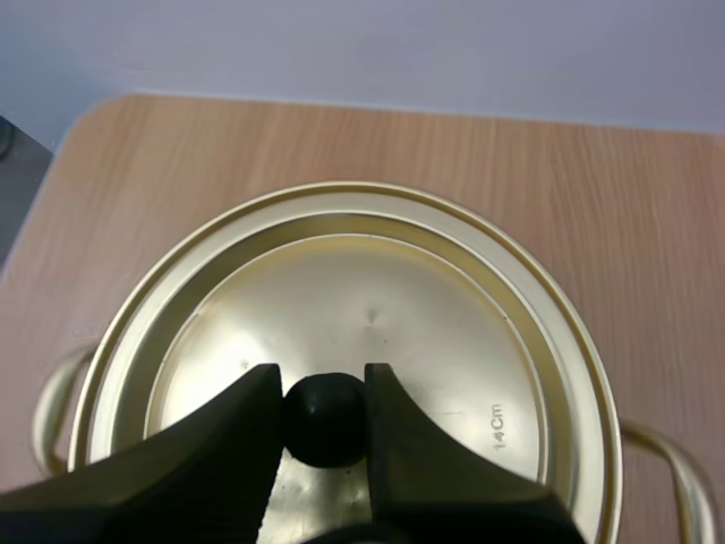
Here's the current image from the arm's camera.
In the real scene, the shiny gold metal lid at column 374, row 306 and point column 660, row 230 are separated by 189 millimetres, point to point.
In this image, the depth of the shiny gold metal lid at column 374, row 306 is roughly 150 millimetres.
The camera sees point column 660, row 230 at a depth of 244 millimetres.
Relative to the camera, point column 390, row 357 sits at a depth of 143 millimetres.
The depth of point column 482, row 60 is 240 millimetres.
